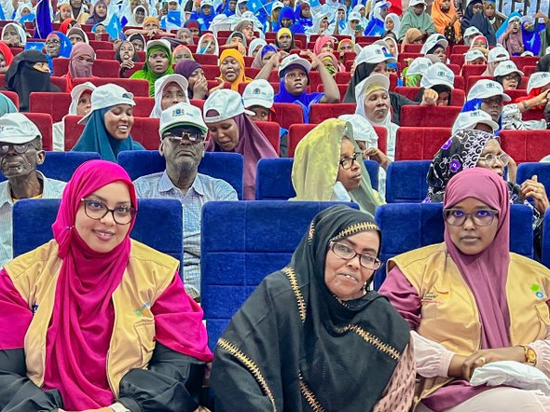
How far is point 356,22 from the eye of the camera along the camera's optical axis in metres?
12.4

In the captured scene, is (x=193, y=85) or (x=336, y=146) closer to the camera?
(x=336, y=146)

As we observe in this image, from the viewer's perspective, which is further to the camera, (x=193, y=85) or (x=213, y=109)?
(x=193, y=85)

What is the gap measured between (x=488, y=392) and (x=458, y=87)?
5.92 metres

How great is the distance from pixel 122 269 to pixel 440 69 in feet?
14.2

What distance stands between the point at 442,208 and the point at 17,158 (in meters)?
1.48

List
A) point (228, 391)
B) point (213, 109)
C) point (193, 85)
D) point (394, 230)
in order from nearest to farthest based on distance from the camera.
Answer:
point (228, 391) < point (394, 230) < point (213, 109) < point (193, 85)

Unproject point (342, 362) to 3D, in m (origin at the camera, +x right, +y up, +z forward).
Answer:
(0.15, -0.35, 1.82)

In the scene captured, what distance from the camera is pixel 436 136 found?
4.23m

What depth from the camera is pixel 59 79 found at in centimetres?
618

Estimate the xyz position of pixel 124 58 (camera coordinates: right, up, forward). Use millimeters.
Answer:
(-1301, 1270, 7102)

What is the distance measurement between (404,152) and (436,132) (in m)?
0.19

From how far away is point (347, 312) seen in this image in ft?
6.06

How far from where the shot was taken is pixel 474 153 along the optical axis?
8.57 feet

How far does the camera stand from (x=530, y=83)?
20.1 ft

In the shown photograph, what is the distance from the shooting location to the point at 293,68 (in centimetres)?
547

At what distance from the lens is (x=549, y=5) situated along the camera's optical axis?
1349 centimetres

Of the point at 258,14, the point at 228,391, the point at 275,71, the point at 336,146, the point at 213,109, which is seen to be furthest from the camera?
the point at 258,14

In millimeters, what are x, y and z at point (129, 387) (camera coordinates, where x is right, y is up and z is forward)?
(-320, -397, 1768)

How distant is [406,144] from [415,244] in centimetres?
193

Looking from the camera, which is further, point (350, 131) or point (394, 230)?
point (350, 131)

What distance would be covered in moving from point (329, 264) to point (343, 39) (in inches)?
314

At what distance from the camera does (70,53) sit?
8.25m
